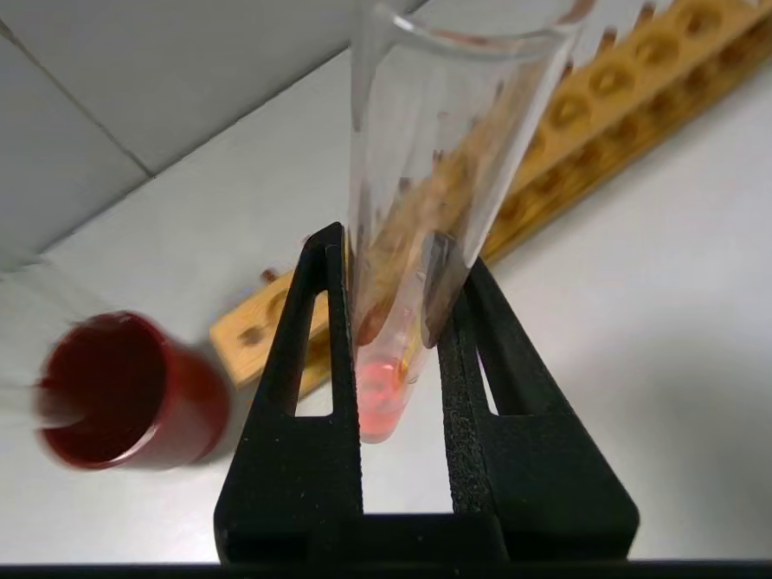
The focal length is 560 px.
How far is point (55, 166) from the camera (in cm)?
39.0
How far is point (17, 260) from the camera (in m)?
0.438
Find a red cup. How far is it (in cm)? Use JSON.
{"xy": [145, 389], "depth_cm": 34.3}
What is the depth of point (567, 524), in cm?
6.6
